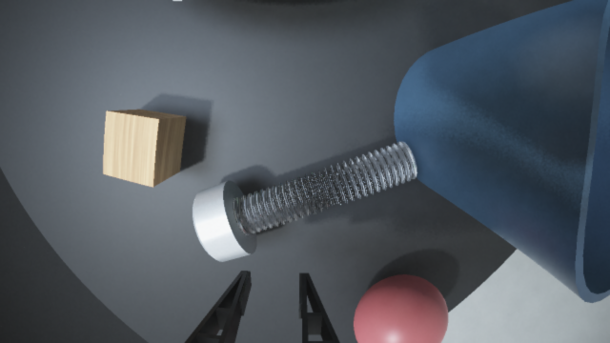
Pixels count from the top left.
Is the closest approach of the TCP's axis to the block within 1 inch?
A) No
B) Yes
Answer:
A)
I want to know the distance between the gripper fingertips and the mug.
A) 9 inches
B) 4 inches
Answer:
B)
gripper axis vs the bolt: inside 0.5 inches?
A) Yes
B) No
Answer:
B)
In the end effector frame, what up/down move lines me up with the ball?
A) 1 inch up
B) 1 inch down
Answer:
B)
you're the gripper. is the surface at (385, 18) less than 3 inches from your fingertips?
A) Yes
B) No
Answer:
B)
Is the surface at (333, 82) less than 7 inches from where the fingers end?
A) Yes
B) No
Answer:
A)
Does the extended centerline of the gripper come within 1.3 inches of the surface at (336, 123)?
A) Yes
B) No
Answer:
B)
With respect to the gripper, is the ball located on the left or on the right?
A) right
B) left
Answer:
A)
